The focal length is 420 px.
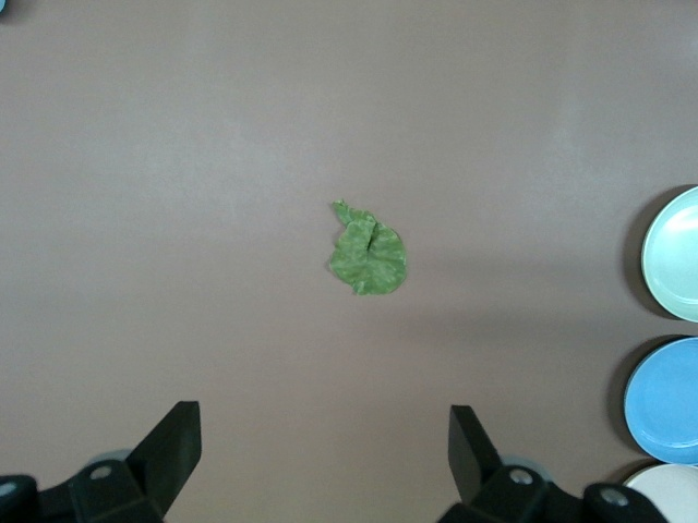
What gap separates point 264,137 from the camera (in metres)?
0.59

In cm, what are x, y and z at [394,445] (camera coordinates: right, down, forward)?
(6.4, 27.5, 64.7)

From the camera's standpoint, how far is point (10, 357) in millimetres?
635

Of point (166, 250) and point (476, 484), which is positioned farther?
point (166, 250)

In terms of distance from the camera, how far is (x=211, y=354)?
63.2 centimetres

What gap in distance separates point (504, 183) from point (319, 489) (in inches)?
21.33

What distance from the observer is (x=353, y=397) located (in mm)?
638

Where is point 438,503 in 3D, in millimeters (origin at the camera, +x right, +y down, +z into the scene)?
(136, 374, 659)

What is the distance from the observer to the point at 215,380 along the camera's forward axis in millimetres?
637

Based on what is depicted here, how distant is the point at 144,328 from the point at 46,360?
162 millimetres

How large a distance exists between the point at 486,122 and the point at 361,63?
19.2 centimetres

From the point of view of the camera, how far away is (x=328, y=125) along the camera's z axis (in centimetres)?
58.8

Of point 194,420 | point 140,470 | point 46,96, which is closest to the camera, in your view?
point 140,470

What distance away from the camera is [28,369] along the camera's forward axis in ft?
2.09

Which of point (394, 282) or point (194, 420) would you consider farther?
point (394, 282)

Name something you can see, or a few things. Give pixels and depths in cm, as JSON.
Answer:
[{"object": "mint plate", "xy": [674, 254], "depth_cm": 60.0}, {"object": "lettuce", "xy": [368, 251], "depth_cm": 60.3}]

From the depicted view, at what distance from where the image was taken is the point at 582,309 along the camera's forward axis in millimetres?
618

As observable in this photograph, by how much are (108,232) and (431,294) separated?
47.8 centimetres
